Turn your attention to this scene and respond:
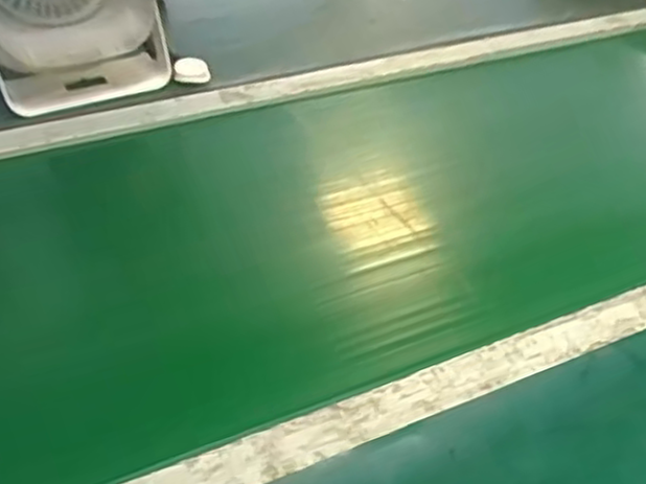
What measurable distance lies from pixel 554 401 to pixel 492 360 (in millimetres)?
47

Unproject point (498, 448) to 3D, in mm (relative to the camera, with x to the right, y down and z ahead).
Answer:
(94, 111, 383)

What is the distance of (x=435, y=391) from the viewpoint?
0.418 metres

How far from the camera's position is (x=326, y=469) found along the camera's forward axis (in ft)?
1.224

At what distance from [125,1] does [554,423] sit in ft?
1.882

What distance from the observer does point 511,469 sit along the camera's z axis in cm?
37.2

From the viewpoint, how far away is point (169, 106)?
762 millimetres

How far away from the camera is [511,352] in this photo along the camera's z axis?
0.439m

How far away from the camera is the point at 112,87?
0.789m

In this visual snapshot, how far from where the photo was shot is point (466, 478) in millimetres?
370

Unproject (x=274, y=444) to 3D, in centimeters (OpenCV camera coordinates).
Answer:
(-2.5, 10.8, 39.3)

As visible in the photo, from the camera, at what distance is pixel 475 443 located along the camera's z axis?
0.386 meters

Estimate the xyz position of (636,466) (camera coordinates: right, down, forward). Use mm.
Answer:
(165, 118, 366)

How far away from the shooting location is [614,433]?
0.384 m
